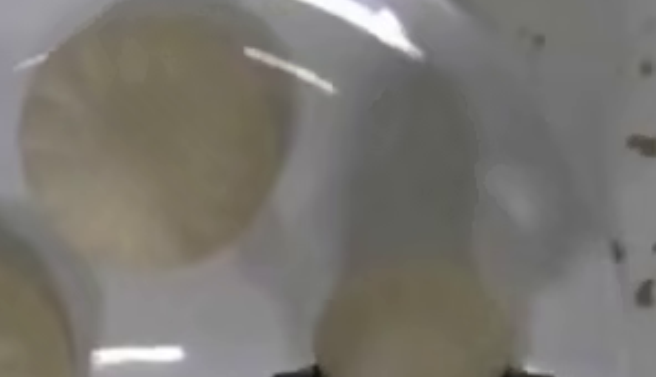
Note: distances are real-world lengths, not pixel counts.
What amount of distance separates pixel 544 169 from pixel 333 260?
0.079m

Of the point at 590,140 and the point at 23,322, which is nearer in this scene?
the point at 23,322

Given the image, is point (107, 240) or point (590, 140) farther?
point (590, 140)

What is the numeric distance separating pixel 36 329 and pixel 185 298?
0.048 metres

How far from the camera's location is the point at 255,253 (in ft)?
0.838

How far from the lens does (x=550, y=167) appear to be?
9.21 inches

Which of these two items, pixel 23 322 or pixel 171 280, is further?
pixel 171 280

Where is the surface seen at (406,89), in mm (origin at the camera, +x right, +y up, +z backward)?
(27, 33, -243)

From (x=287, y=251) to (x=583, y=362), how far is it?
0.360 feet

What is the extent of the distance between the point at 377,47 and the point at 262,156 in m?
0.052

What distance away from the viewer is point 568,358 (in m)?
0.244

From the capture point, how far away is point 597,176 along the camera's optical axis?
266mm

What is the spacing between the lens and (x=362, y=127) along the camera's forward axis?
9.81 inches

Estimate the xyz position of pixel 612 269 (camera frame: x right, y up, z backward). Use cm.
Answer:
(9.7, -2.7, -23.9)

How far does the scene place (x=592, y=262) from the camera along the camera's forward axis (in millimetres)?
237

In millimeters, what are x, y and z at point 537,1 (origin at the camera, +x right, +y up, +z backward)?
(77, 69, -265)

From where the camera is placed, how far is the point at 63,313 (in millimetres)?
246

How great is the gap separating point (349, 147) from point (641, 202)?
114 mm

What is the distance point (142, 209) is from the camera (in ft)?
0.730

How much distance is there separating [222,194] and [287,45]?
0.056 m

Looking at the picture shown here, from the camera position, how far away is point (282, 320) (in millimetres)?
256
